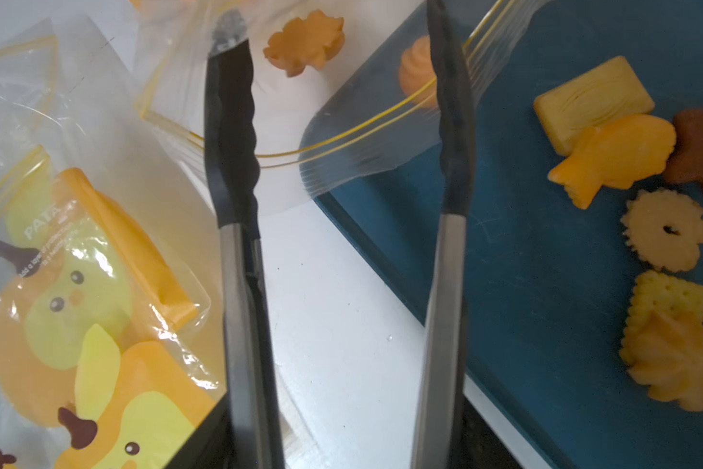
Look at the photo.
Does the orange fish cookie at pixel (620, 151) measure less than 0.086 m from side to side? Yes
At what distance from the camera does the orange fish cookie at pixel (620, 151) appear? I'd say 0.174 m.
